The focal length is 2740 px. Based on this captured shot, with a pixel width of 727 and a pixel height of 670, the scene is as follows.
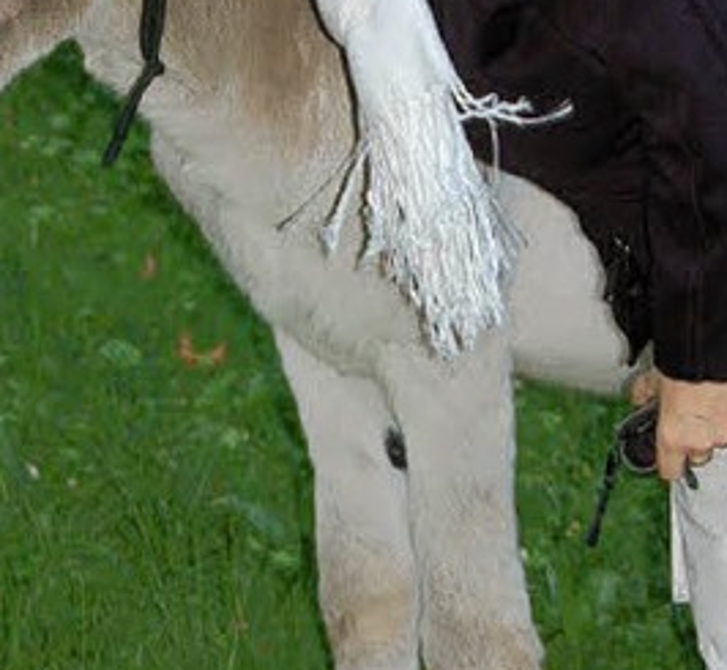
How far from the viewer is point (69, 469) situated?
6.55 metres

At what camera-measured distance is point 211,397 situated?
6.97m

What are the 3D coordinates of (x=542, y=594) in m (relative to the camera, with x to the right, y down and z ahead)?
(0.40, 0.59, 6.21)

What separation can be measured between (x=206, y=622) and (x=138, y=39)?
5.95 feet

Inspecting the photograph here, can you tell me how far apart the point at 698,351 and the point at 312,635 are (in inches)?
99.5

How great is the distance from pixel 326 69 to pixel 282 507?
7.09 ft

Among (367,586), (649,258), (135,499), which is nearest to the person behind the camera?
(649,258)

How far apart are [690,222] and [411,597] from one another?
1.77 metres

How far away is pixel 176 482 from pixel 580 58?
3.18 meters

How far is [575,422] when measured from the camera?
723 centimetres

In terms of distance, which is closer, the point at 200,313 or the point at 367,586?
the point at 367,586

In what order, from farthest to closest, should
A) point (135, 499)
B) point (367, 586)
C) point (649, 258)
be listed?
1. point (135, 499)
2. point (367, 586)
3. point (649, 258)

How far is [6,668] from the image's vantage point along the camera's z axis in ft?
18.4

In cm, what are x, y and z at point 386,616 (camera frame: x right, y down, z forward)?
(4, 51, 504)

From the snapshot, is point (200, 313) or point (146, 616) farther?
point (200, 313)

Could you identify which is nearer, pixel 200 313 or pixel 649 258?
pixel 649 258

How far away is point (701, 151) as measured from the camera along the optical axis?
3345 millimetres

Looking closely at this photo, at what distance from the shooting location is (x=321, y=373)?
16.0 ft

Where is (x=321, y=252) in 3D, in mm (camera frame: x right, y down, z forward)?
(-70, -135, 4498)

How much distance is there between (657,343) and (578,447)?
11.5 ft

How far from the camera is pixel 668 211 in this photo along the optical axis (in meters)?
3.45

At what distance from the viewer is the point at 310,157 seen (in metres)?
4.49

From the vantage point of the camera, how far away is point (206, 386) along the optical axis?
278 inches
